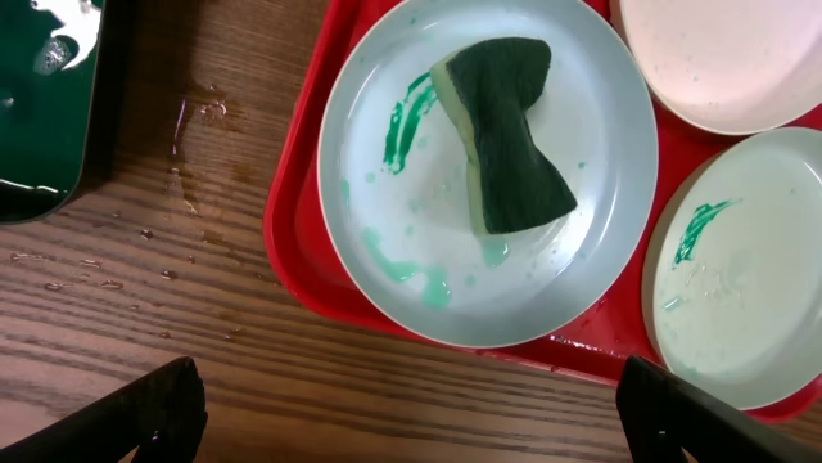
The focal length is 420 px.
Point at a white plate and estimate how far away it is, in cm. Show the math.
Location: (497, 290)
Edge pixels: (319, 173), (655, 173)
Apparent size = 655 - 319 = 336 px
True size: about 18.2 cm
Depth = focal length * true size / apparent size = 420 * 18.2 / 336 = 22.8 cm
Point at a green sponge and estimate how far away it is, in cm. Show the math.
Location: (489, 77)
Edge pixels: (485, 41), (534, 226)
Apparent size = sqrt((534 - 485)^2 + (226 - 41)^2) = 191 px
True size: about 8.8 cm
Depth = focal length * true size / apparent size = 420 * 8.8 / 191 = 19.4 cm
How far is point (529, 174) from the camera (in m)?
0.200
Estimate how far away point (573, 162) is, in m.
0.237
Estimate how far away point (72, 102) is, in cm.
17.8
